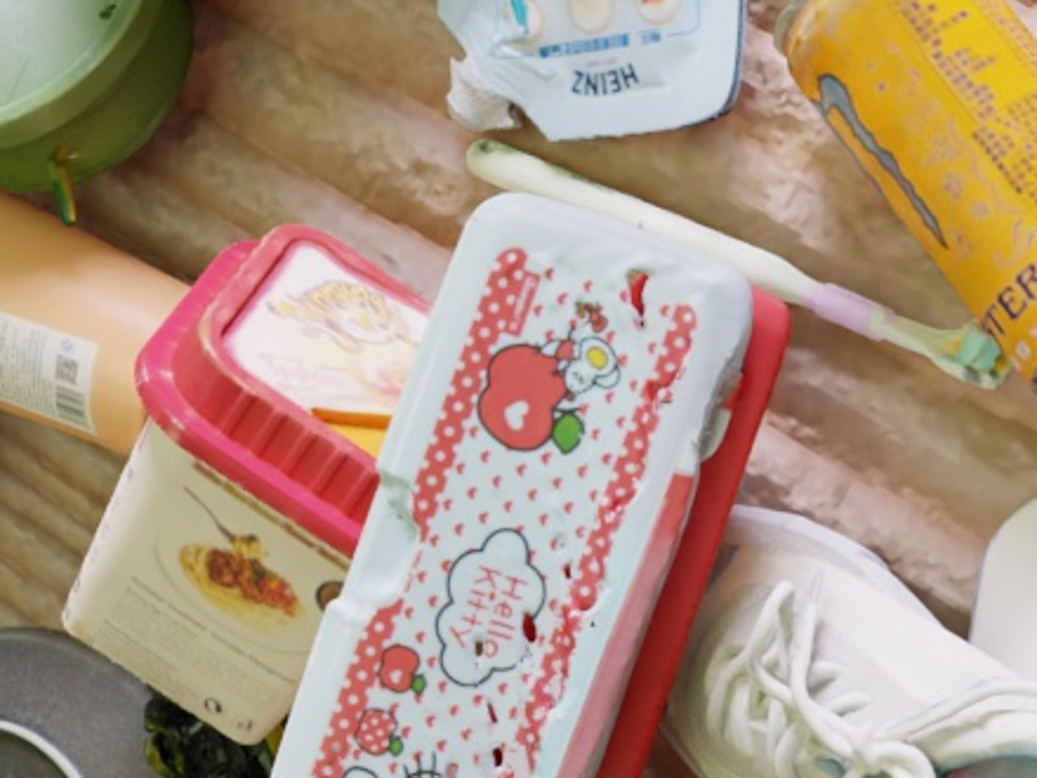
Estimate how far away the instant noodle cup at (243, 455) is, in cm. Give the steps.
Endpoints: (315, 229), (172, 703)
Physical size ≈ 15.4 cm
Size in the image = sqrt((315 - 172)^2 + (703 - 229)^2) = 495 px
Focal length ≈ 2160 px
Depth = focal length * physical size / size in the image = 2160 * 15.4 / 495 = 67.2 cm
